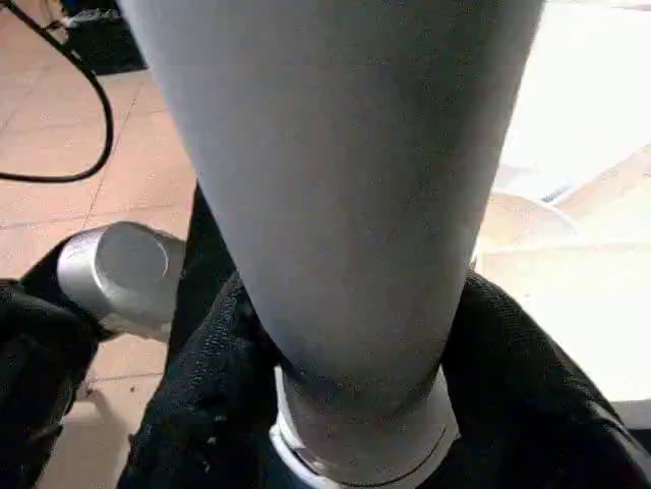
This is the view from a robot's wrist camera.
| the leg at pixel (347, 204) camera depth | 0.048 m |
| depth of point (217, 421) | 0.063 m |
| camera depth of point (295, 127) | 0.042 m |
